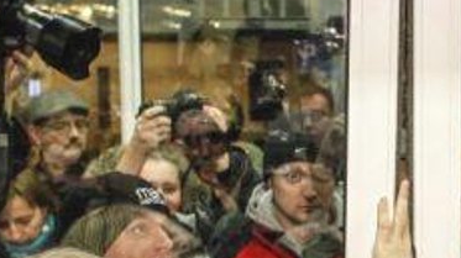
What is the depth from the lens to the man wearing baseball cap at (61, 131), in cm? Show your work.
Opposite edges: (56, 89), (56, 184)
Actual span across the line of sight ≈ 16.4 cm
Apparent span = 184 - 89 = 95 px
Focal length ≈ 1180 px
Depth = focal length × actual span / apparent span = 1180 × 16.4 / 95 = 203.7 cm
